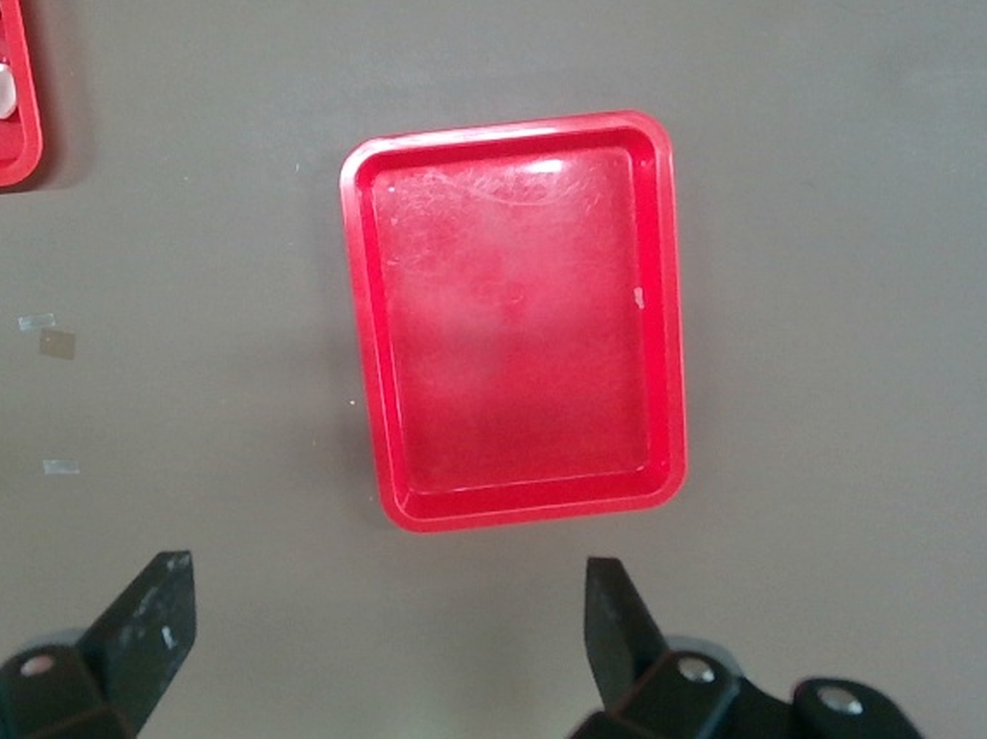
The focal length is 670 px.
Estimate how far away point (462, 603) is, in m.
0.61
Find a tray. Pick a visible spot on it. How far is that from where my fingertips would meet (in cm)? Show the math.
Where the fingertips would meet: pixel (396, 571), depth: about 16.4 cm
Tray: pixel (514, 247), depth: about 56.0 cm
Forward = object depth - fingertip depth = 56.0 - 16.4 = 39.6 cm
Right of the fingertips: about 7.3 cm
Down from the fingertips: about -12.8 cm
Straight-line distance = sqrt(forward^2 + right^2 + down^2) = sqrt(39.6^2 + 7.3^2 + (-12.8)^2) = 42.3 cm
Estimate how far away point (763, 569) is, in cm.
61.1
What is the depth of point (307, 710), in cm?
63.1
